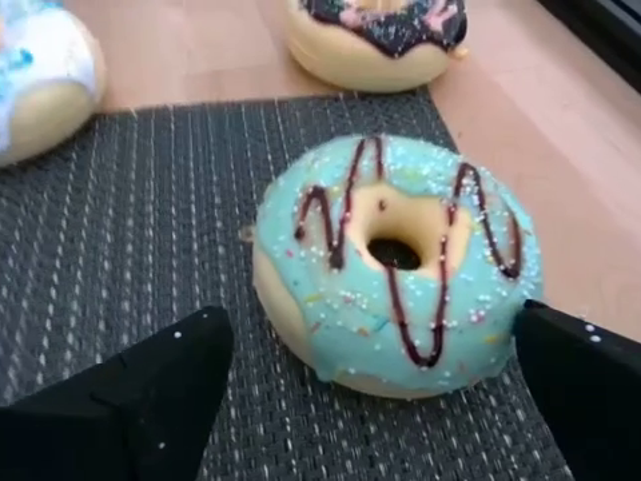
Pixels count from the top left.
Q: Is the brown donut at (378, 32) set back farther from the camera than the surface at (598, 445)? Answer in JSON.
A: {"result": true}
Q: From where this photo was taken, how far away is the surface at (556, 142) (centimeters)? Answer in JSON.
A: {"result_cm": 17.6}
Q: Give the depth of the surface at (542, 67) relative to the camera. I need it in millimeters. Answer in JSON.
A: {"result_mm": 204}
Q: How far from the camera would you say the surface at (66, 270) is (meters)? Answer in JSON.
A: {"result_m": 0.134}
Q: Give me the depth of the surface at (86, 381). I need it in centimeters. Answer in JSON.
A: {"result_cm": 6.5}
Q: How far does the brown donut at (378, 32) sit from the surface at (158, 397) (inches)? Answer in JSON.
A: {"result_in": 6.0}
